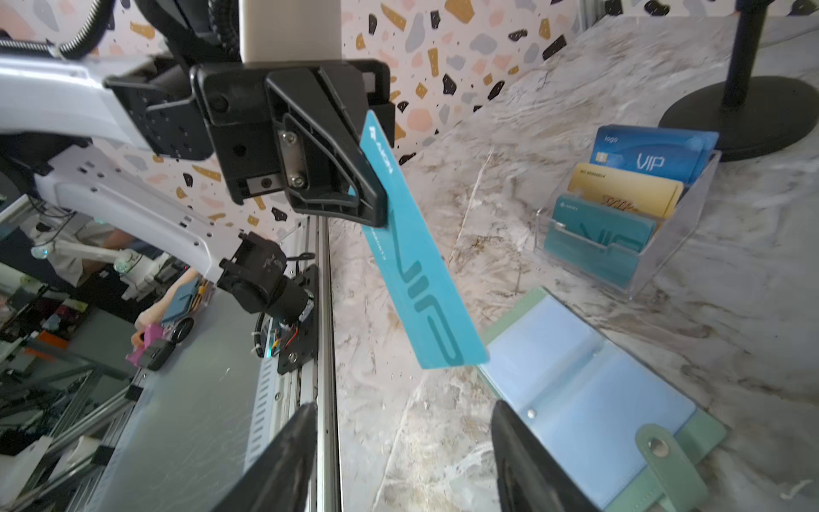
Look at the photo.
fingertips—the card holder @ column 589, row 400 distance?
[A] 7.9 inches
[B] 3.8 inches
A
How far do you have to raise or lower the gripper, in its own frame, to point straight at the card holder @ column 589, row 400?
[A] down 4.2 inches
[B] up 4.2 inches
A
